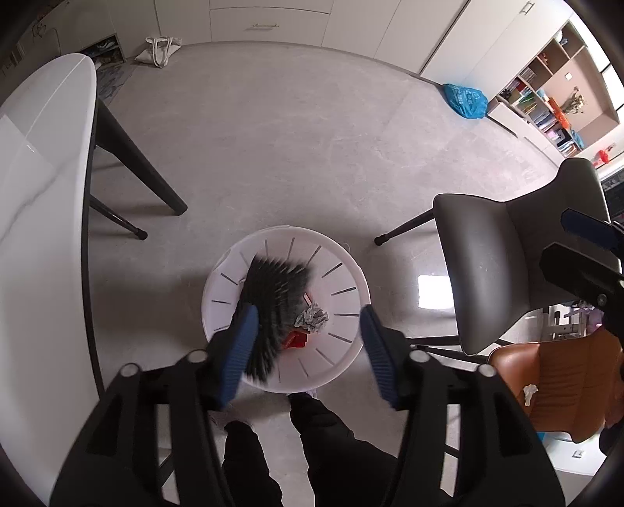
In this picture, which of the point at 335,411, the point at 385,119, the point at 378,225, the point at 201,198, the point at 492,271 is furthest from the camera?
the point at 385,119

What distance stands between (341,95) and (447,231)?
107.3 cm

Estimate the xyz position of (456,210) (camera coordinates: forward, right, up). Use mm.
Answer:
(549, 401, 118)

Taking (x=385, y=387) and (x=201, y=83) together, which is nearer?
(x=385, y=387)

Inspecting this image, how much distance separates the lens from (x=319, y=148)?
1038mm

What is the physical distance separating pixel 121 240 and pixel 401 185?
4.266ft

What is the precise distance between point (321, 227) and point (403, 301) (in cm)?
46.0

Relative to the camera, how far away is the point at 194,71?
1057 mm

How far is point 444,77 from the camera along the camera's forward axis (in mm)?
1291

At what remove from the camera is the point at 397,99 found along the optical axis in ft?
4.115

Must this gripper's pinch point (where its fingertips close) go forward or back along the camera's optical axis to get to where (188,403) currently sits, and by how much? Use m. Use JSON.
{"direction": "back", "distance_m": 0.079}

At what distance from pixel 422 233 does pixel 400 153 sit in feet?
1.457

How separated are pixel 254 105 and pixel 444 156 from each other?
113.3cm

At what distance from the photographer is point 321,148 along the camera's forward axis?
3.416 feet

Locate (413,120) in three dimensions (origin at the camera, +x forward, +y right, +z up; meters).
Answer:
(1.223, 0.661, 0.831)

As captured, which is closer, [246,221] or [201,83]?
[246,221]

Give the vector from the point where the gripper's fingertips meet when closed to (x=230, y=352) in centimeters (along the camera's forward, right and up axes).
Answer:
(-5.0, -2.8, -0.2)

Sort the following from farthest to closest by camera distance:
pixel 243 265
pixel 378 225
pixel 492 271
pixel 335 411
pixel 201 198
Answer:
pixel 378 225 > pixel 201 198 > pixel 335 411 > pixel 492 271 > pixel 243 265

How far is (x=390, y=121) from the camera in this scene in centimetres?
117.6

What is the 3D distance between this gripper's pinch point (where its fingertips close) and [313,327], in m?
0.360

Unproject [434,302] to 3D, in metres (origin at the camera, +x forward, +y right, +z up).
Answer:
(0.958, 0.570, -0.219)

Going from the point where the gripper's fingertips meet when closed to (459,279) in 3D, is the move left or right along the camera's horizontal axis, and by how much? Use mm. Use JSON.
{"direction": "right", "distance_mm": 386}

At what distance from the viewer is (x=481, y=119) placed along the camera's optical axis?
1.475 m

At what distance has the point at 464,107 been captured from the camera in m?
1.331

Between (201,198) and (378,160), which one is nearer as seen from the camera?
(201,198)

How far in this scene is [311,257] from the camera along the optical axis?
0.442 m

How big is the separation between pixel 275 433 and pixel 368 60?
2.292 m
